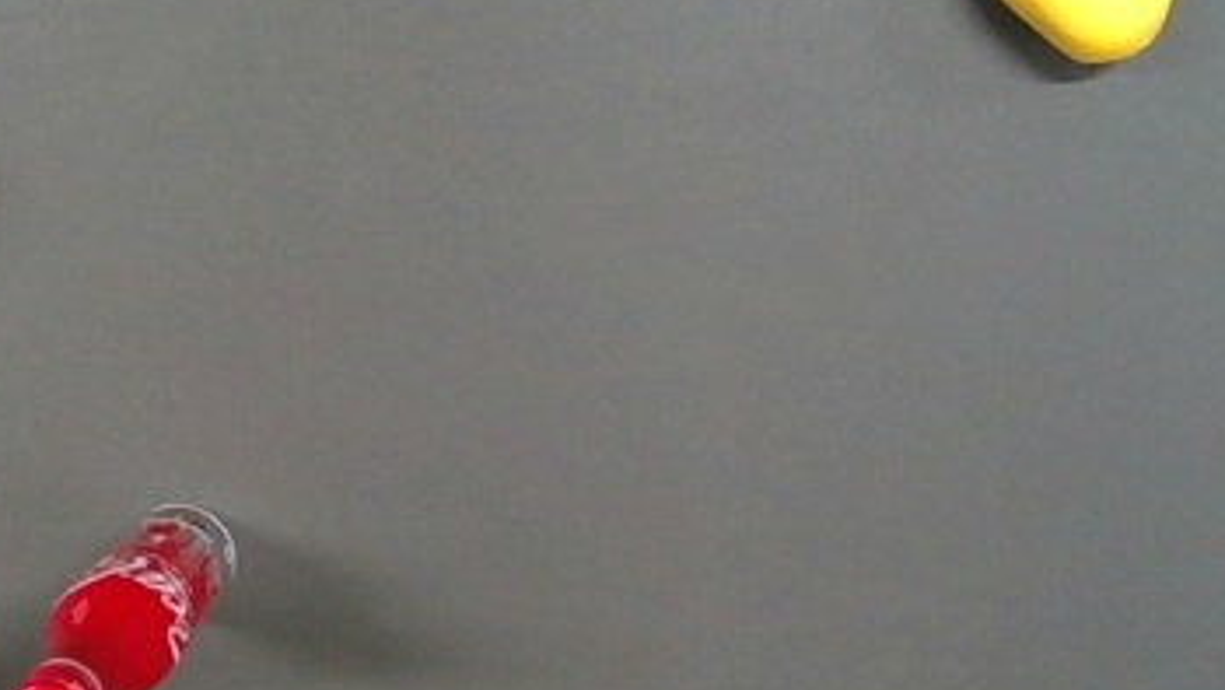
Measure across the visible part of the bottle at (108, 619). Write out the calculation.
Physical span ≈ 5.1 cm
Edge pixels: (73, 584), (162, 674)
Apparent span = √((162 - 73)² + (674 - 584)²) = 127 px
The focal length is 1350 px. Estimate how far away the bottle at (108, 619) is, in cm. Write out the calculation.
Distance from the camera = focal length × physical span / apparent span = 1350 × 5.1 / 127 = 54.2 cm
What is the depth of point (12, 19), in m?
0.59
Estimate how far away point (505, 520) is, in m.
0.64
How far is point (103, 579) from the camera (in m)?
0.54
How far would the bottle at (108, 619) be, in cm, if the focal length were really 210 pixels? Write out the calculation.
Distance from the camera = focal length × physical span / apparent span = 210 × 5.1 / 127 = 8.4 cm
